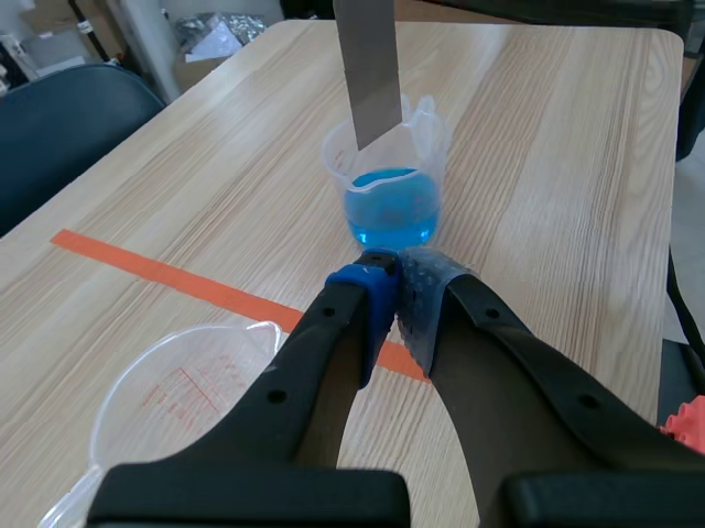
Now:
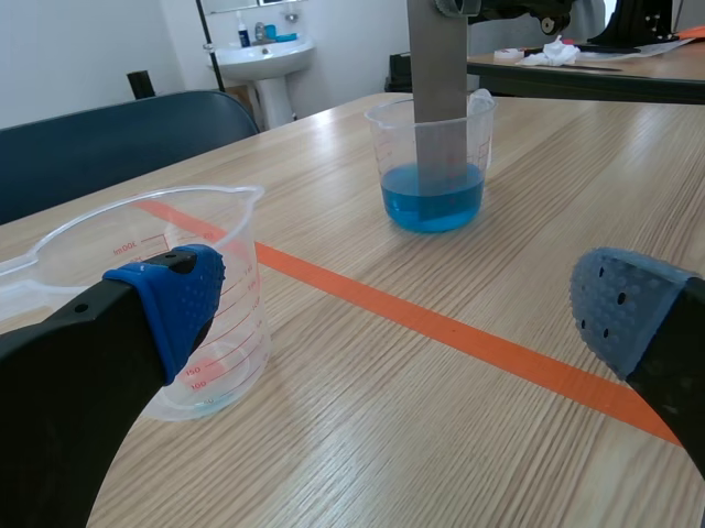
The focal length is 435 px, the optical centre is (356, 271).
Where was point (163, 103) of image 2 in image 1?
[43, 92]
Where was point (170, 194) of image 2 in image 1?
[180, 336]
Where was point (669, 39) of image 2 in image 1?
out of view
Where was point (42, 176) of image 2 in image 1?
out of view
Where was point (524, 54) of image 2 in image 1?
out of view
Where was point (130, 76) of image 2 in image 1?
out of view
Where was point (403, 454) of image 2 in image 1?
[444, 511]
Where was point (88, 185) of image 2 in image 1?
out of view
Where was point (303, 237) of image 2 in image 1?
[277, 273]
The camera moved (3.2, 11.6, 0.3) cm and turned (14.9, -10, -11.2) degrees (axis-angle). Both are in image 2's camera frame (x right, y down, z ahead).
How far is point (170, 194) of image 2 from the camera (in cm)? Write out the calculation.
Match in image 1: (180, 336)
Lens distortion: small
With the camera's turn undone = (180, 336) rotated by (-14.9, 10, 11.2) degrees = (235, 422)
Disparity in y = 422 - 194 = 228 px
Pixels from centre = 422 - 271 = 151 px
Depth = (focal length · move down - pixels from centre · move ahead) / disparity = (435 · 11.6 - 151 · 0.3) / 228 = (5046 - 45.3) / 228 = 5000.7 / 228 = 21.9 cm
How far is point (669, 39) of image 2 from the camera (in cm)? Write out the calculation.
Match in image 1: out of view, so can't triangulate
Depth ≈ 89.8 cm
